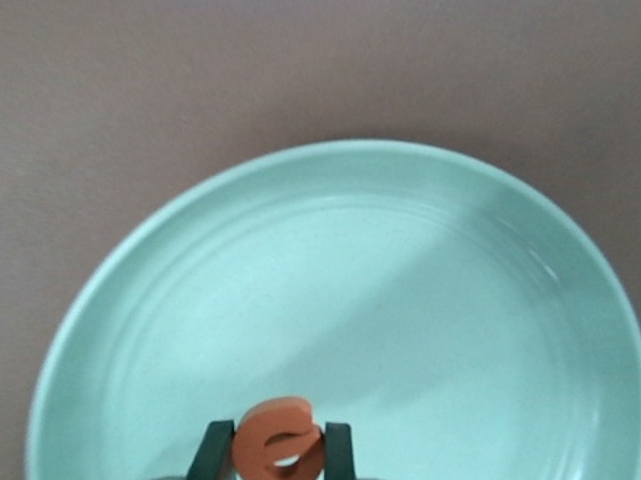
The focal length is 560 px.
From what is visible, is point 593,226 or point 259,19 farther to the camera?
point 593,226

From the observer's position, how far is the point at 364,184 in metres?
0.174

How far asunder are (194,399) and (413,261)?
8.7 centimetres

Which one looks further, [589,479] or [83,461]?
[589,479]

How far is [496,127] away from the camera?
19.4cm

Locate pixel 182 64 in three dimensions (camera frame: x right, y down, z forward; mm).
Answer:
(-44, -55, 179)

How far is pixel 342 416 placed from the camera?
0.639 feet

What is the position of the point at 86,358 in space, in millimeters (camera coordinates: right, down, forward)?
(-71, 36, 169)

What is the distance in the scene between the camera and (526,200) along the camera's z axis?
6.72 inches

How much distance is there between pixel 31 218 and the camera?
0.179 m

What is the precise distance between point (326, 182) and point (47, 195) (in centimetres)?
8.9

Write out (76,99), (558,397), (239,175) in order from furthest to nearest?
1. (558,397)
2. (76,99)
3. (239,175)

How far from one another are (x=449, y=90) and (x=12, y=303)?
160 millimetres

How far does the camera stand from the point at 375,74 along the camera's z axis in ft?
0.613

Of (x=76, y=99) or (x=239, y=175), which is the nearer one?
(x=239, y=175)

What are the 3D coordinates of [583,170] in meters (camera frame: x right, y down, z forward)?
(0.094, -0.025, 0.200)

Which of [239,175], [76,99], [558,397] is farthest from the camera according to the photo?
[558,397]

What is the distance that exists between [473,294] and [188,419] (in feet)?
0.347

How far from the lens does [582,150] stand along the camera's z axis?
199mm

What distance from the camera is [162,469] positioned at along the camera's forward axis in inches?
7.35

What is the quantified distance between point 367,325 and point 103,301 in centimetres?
8.5

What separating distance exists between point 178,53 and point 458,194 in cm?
9.9

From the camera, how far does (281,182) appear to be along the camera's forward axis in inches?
6.63
